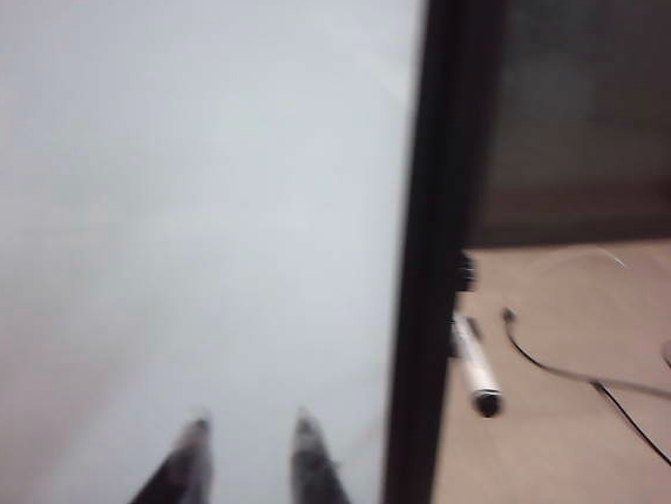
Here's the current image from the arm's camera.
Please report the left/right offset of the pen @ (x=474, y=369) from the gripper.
Best guess: 10.9 cm right.

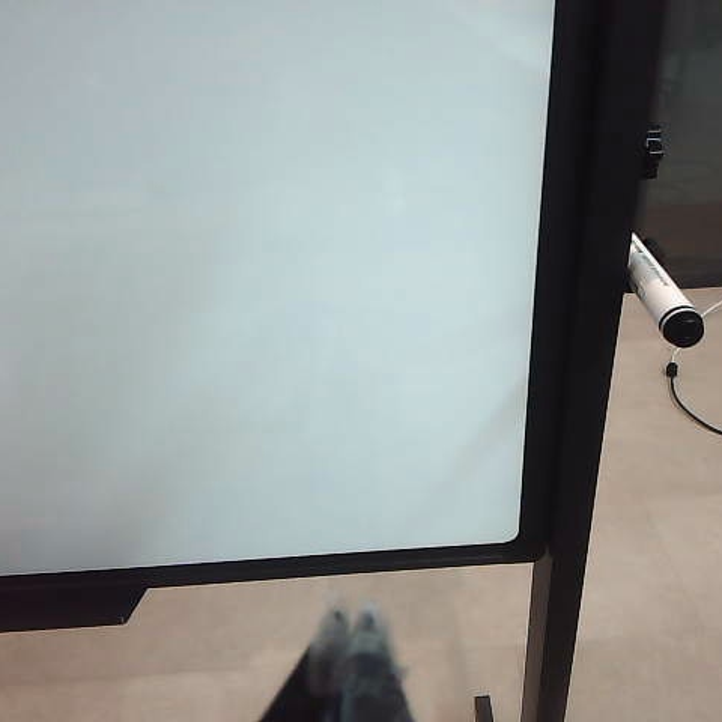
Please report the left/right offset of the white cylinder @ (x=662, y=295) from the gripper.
Best guess: 10.4 cm right.

